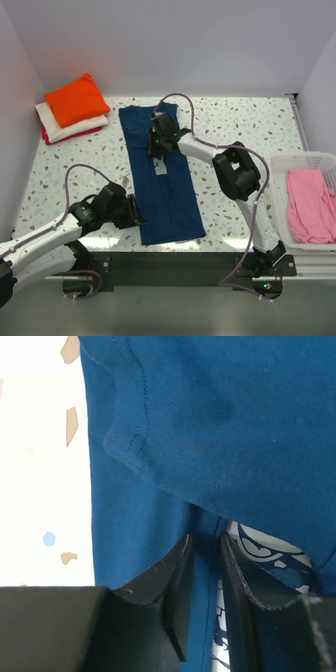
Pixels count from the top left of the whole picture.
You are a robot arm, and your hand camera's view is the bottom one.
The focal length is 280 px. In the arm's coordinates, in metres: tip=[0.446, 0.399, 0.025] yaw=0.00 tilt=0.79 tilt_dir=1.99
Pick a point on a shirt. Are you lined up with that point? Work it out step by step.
Shirt: pixel (294, 420)
Going straight down, the gripper lands at: (209, 539)
Offset right in the image ~ 0.043 m
Offset up in the image ~ 0.061 m
Image right, in the arm's axes = (cos(yaw), sin(yaw)) = (cos(0.00), sin(0.00)) = (1.000, 0.000)
Image up, in the arm's axes = (-sin(yaw), cos(yaw)) = (0.000, 1.000)
Move = offset right * image right + offset up * image up = 0.043 * (1.000, 0.000) + 0.061 * (0.000, 1.000) = (0.043, 0.061) m
Target = tip + move = (0.446, 0.399) + (0.043, 0.061) = (0.489, 0.460) m
Distance to move = sqrt(0.043**2 + 0.061**2) = 0.075 m
Lined up (within 0.02 m)? 0.075 >= 0.02, so no
